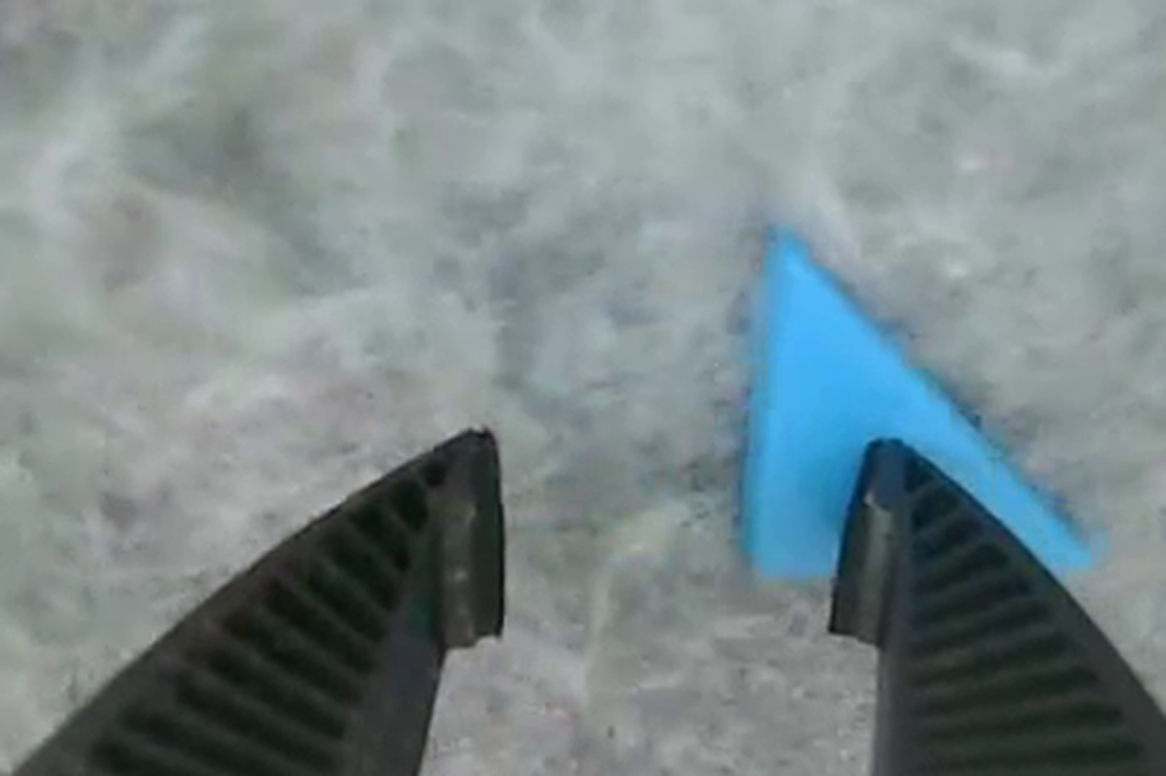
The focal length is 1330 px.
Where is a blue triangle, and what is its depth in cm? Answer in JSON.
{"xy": [839, 388], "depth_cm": 12.9}
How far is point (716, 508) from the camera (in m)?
0.136
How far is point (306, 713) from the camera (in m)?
0.092
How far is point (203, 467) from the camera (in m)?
0.129
